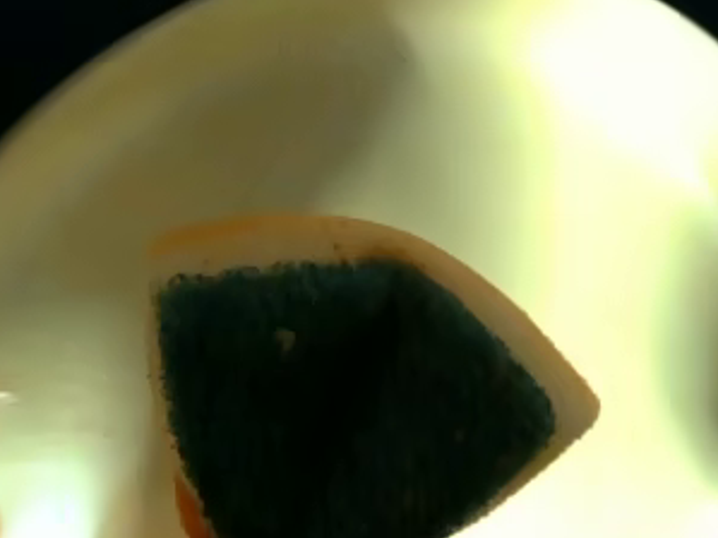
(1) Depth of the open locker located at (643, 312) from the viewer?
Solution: not in view
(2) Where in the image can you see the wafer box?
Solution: wafer box not found
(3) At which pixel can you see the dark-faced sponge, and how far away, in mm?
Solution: (354, 409), 83 millimeters
